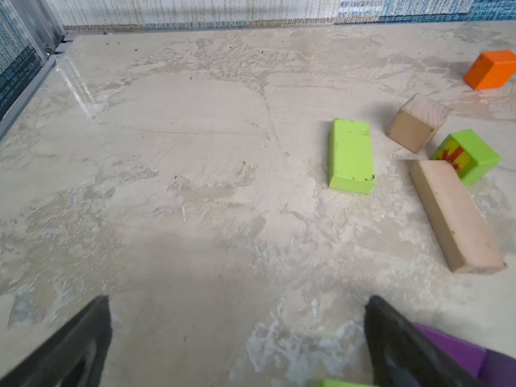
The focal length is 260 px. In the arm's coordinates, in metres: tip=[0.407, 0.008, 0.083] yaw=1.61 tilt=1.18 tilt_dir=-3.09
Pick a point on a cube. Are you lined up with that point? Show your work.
Cube: at (464, 150)
Where the gripper would land if lowered straight down: (242, 337)
Offset right in the image ≈ 0.160 m
Offset up in the image ≈ 0.102 m
Image right, in the arm's axes = (cos(yaw), sin(yaw)) = (cos(1.61), sin(1.61)) = (-0.039, 0.999)
Image up, in the arm's axes = (-sin(yaw), cos(yaw)) = (-0.999, -0.039)
Move = offset right × image right + offset up × image up = 0.160 × (-0.039, 0.999) + 0.102 × (-0.999, -0.039) = (-0.108, 0.156) m
New position = tip + move = (0.407, 0.008) + (-0.108, 0.156) = (0.299, 0.164) m
Distance to move = √((-0.108)² + 0.156²) = 0.190 m
Lined up (within 0.02 m)? 0.190 ≥ 0.02, so no
